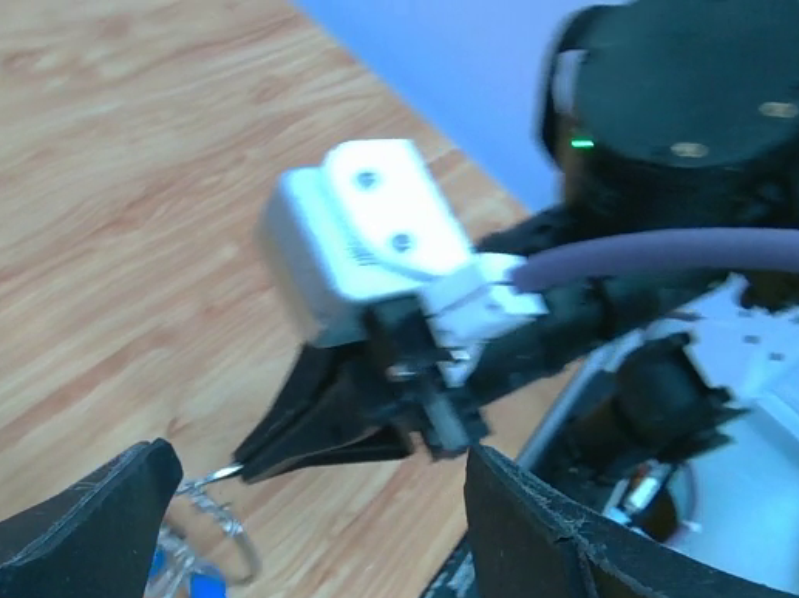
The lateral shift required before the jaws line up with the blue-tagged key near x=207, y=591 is 6.6 cm left.
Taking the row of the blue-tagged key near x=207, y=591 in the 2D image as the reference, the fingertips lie above it.
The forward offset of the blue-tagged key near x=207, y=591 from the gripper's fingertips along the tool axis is 7.3 cm.
